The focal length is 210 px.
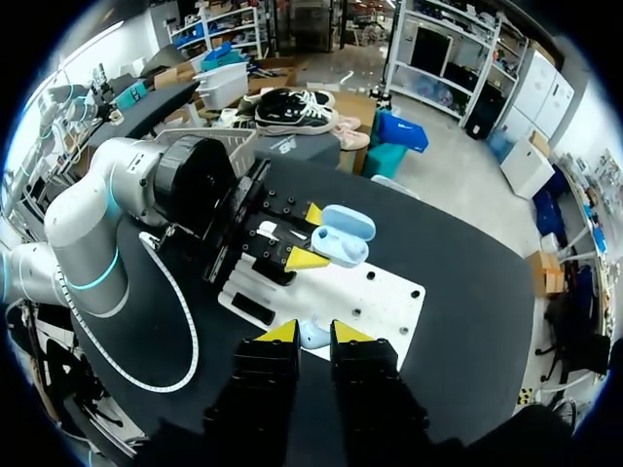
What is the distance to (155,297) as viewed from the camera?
289 millimetres

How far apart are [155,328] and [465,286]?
0.58 meters

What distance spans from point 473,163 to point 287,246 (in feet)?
8.06

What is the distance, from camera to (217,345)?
0.864ft

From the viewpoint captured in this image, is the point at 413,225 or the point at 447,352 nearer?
the point at 447,352

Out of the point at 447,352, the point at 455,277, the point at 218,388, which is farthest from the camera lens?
the point at 455,277

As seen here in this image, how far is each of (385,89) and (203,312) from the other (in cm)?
315.1

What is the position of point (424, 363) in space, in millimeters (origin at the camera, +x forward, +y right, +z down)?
(253, 174, 190)

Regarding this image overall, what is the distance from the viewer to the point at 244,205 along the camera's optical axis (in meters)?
0.18

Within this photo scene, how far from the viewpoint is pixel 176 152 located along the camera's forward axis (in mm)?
108

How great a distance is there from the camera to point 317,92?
0.63 meters

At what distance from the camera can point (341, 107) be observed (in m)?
0.96

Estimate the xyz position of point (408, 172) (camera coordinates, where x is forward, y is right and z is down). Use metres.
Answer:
(1.490, 0.757, -0.587)

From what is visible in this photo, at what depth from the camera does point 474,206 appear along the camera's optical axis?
1369 mm

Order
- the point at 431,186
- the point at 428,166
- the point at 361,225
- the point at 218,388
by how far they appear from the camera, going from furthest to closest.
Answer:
the point at 428,166, the point at 431,186, the point at 218,388, the point at 361,225

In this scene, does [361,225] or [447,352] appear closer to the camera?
[361,225]

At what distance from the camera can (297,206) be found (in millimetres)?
186

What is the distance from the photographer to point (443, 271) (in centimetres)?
32.1

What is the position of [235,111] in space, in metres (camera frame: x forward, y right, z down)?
(0.789, -0.392, -0.646)

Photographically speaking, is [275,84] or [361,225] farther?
[275,84]

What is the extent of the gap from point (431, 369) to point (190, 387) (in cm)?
39.4

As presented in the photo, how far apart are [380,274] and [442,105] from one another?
3051 mm

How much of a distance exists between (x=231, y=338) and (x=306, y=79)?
3.30 meters
